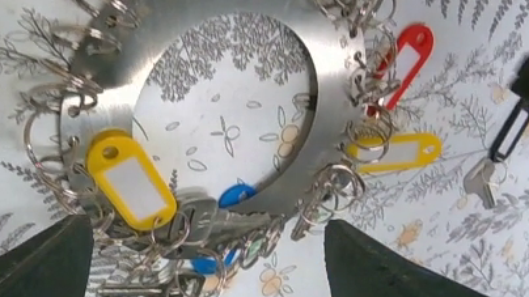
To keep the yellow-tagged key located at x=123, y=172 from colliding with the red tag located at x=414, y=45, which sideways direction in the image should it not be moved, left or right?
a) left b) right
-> b
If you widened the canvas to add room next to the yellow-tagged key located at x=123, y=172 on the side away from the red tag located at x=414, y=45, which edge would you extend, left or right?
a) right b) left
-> b
